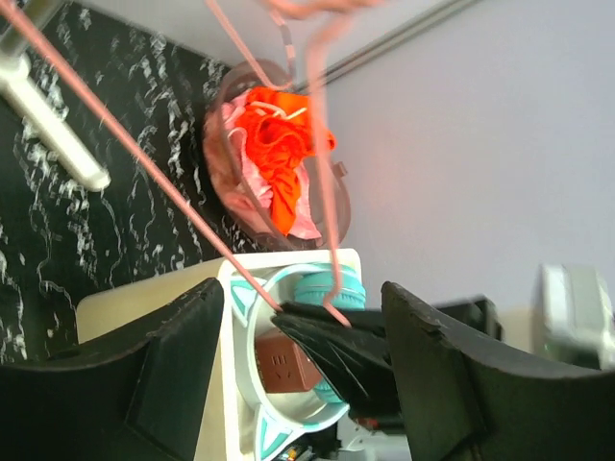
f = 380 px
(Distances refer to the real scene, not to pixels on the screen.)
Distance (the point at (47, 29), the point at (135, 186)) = 10 in.
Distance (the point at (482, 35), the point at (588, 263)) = 20 in.
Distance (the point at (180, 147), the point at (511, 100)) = 27 in.
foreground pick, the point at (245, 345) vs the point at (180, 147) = The point at (245, 345).
